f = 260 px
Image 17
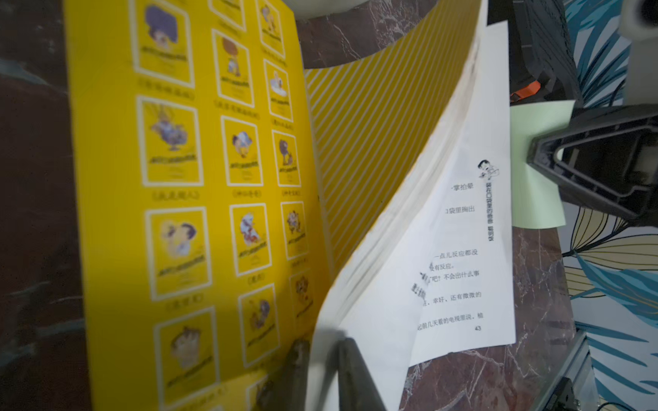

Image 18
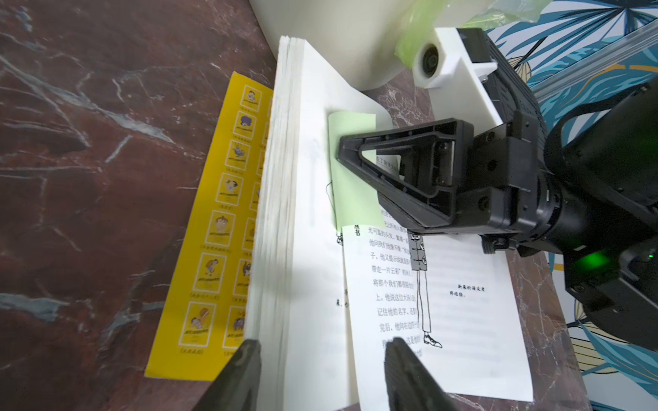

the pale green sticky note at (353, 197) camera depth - 6 inches.
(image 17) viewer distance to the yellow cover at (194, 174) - 3 inches.
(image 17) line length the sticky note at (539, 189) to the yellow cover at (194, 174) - 8 inches.
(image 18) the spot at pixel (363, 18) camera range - 8 inches.
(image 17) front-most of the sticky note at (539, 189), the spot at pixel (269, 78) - The spot at pixel (269, 78).
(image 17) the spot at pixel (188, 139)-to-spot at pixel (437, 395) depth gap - 7 inches.
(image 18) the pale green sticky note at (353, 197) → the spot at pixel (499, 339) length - 7 inches.
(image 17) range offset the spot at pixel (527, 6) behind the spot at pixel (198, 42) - 11 inches.
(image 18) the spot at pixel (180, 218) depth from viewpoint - 6 inches.
